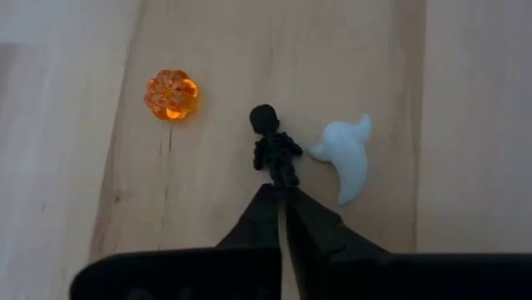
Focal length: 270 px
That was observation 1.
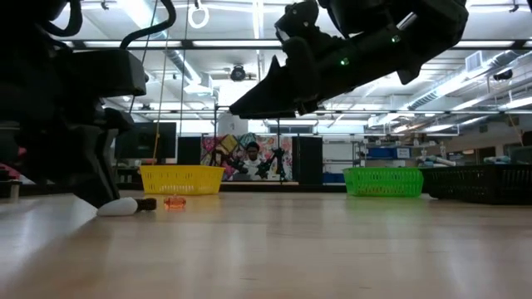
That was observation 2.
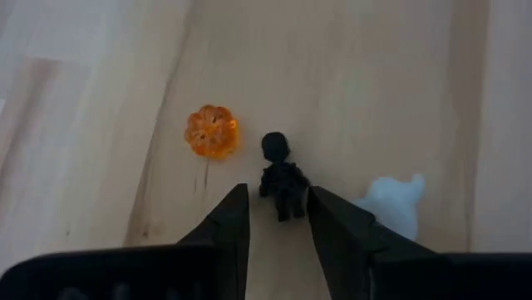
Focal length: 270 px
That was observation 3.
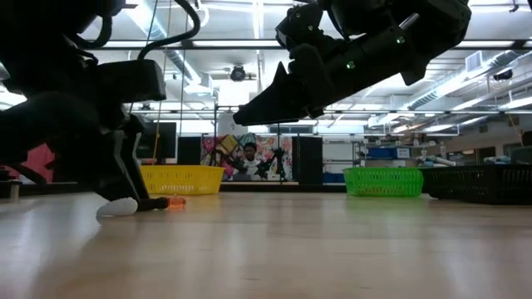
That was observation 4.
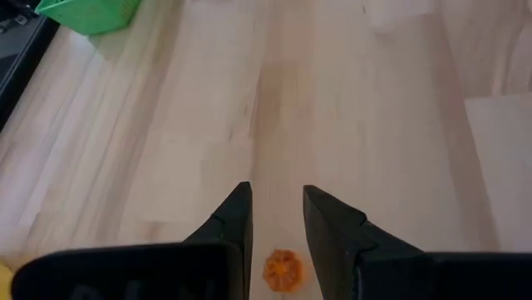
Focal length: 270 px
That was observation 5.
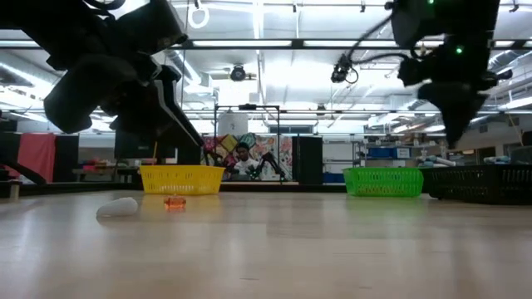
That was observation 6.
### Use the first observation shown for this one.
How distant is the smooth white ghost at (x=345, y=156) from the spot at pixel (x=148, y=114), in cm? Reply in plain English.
9.1 cm or so.

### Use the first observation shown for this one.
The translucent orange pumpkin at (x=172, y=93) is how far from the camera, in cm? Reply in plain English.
It's about 11.8 cm away.

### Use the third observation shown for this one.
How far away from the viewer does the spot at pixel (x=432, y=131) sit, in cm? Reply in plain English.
It's roughly 10.9 cm from the lens.

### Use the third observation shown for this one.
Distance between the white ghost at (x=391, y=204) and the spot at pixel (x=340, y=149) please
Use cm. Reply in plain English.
Straight line: 2.9 cm.

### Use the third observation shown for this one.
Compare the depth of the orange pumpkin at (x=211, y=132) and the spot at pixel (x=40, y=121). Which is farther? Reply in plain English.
The spot at pixel (x=40, y=121) is deeper.

